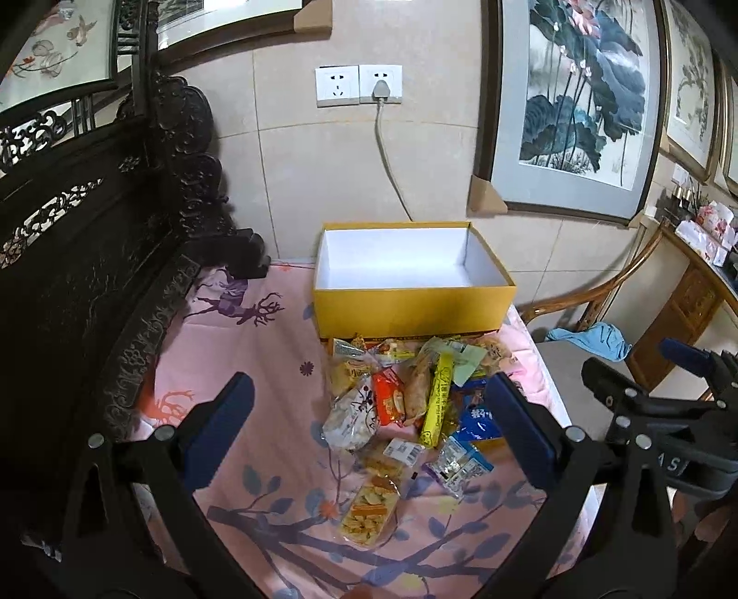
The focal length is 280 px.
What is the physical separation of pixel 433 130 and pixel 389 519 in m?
0.662

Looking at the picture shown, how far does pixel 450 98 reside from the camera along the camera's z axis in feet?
1.535

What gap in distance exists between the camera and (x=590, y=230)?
67.6cm

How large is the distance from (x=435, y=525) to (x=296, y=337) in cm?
37.1

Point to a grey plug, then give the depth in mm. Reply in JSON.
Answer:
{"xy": [381, 90], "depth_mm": 442}

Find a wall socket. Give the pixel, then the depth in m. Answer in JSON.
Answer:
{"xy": [353, 85], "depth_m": 0.444}

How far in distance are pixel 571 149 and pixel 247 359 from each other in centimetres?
84.7

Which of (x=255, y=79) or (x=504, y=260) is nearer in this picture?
(x=255, y=79)

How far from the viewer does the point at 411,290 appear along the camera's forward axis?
1.312 ft

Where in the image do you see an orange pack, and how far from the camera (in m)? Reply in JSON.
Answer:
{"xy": [389, 403], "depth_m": 0.322}

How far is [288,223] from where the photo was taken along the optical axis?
2.083ft

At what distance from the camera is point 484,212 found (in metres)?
0.591

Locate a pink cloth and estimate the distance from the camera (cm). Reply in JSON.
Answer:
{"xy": [258, 350], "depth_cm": 46.0}

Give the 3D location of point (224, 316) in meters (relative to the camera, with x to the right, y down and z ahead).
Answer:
(-0.293, 0.047, 0.524)

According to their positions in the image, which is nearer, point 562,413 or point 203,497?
point 203,497

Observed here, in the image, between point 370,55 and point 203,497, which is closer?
point 203,497

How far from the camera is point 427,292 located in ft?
1.327

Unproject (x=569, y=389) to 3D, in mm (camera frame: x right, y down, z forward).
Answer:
(569, 273, 621)

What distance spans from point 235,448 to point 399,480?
0.225 metres

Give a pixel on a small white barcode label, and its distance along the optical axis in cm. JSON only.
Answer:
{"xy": [404, 450], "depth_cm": 29.5}

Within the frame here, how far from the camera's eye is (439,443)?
32.8 centimetres

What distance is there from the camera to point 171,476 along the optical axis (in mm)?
47

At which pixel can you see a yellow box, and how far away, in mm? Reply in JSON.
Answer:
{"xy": [413, 311], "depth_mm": 428}
